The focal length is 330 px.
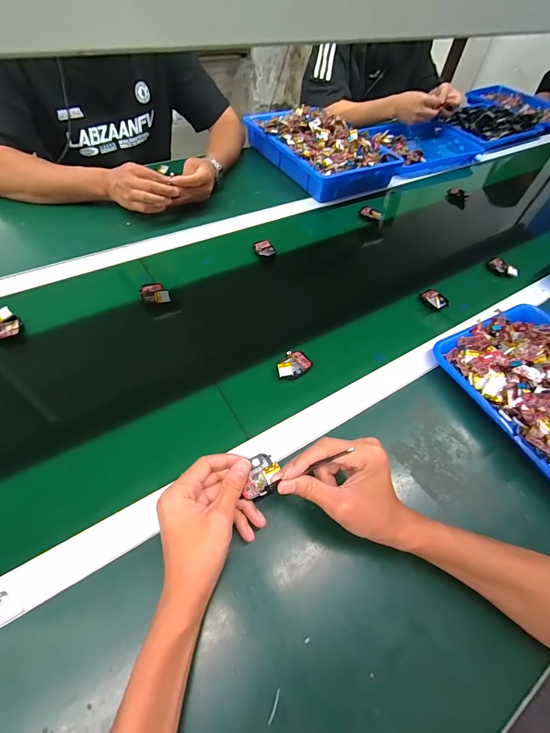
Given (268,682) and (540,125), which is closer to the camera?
(268,682)

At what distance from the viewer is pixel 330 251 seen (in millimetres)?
1277

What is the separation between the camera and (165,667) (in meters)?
0.246

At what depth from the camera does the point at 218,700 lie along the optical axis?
0.281 meters

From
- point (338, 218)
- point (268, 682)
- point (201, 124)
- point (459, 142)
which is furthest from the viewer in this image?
point (459, 142)

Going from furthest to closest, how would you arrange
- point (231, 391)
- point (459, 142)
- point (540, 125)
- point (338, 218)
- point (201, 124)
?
point (540, 125) → point (459, 142) → point (201, 124) → point (338, 218) → point (231, 391)

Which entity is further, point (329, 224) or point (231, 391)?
point (329, 224)

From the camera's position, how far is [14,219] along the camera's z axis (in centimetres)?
64.9

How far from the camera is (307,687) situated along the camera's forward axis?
0.289 metres

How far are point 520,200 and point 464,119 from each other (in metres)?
0.590

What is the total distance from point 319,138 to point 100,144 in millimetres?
514

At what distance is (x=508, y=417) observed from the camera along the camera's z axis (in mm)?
431

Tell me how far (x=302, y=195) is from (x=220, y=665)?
0.823 metres

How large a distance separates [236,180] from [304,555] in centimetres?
78.3

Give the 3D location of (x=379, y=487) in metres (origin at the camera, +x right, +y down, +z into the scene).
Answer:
(0.097, 0.112, 0.308)

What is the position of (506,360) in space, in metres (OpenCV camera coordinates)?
(0.327, -0.009, 0.469)

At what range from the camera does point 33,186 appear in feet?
2.076

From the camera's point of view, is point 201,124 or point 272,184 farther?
point 201,124

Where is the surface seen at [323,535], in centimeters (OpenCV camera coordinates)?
(5.4, 18.5, 36.4)

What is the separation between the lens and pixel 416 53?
1.079m

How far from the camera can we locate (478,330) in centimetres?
50.5

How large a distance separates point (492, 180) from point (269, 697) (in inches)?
78.71

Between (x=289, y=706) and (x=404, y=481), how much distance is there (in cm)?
24.1
